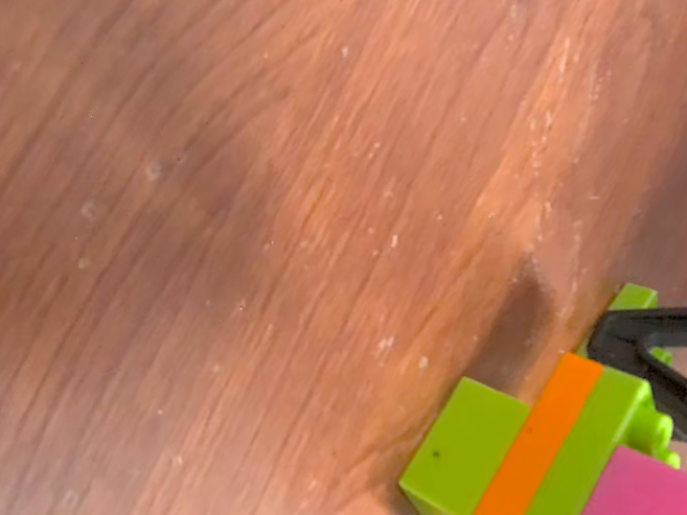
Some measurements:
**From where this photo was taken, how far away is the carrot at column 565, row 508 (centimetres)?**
16.9

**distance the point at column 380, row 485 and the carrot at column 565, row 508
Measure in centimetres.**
4.0

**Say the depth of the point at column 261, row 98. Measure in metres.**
0.121

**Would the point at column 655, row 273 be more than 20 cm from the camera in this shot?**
yep

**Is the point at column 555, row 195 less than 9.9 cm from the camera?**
nope

